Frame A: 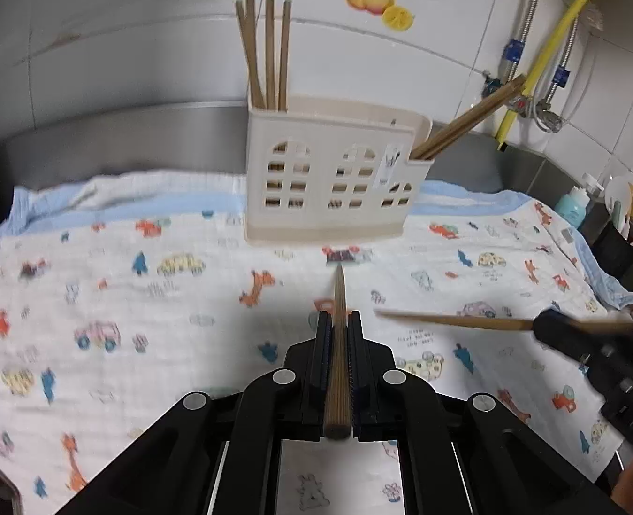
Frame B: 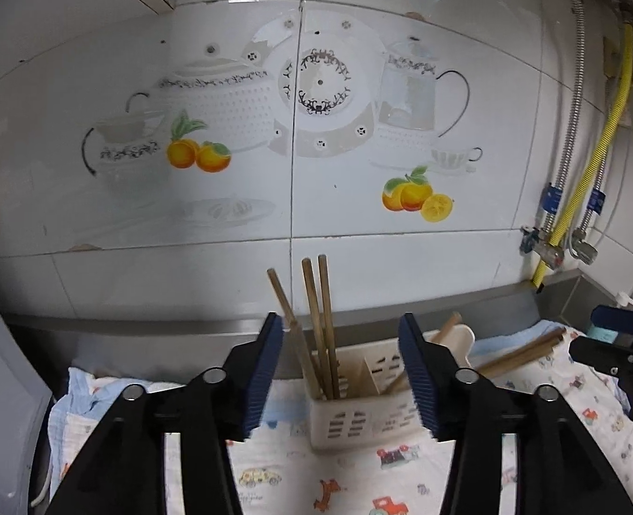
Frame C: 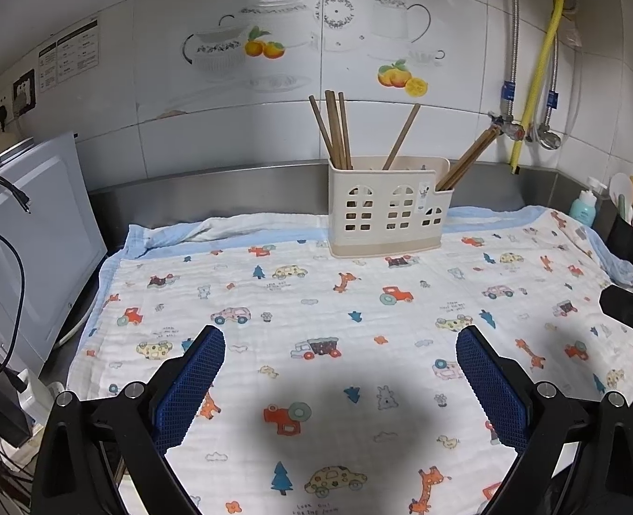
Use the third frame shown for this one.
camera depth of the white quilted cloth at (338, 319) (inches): 13.6
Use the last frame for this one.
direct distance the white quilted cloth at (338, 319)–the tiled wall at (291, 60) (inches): 15.9
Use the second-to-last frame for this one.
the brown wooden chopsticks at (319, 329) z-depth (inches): 10.3
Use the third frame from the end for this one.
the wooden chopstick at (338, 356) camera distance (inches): 3.8
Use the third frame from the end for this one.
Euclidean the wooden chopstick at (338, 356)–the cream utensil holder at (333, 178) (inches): 7.7
